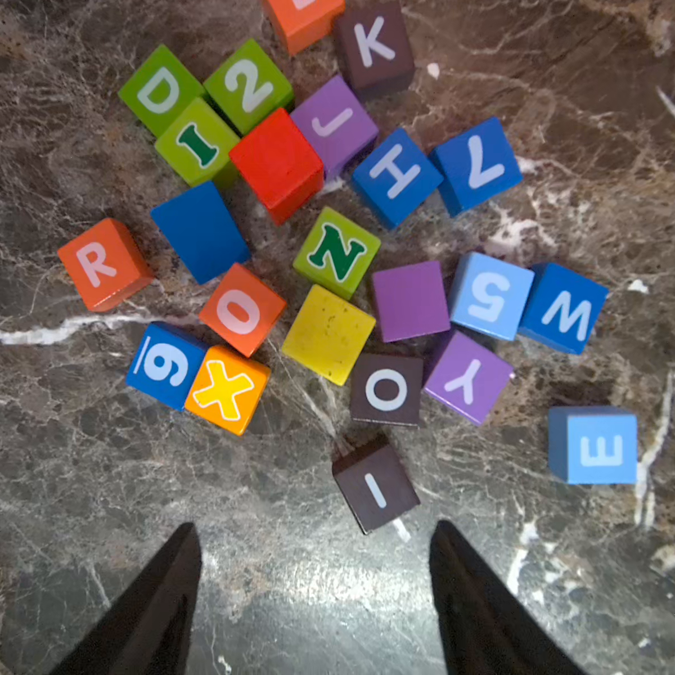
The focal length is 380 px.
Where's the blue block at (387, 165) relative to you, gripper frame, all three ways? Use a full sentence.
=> For the tool tip to get to the blue block at (387, 165), move it 1.3 inches right, 2.8 inches up and 4.6 inches forward.
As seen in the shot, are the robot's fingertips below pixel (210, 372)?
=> Yes.
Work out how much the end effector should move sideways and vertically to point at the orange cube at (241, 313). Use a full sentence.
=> Relative to where the gripper currently aims, the orange cube at (241, 313) lies 1.3 inches left and 0.7 inches up.
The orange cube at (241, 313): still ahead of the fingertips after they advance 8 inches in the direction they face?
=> no
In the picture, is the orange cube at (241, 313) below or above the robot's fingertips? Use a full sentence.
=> The orange cube at (241, 313) appears above the robot's fingertips in the picture.
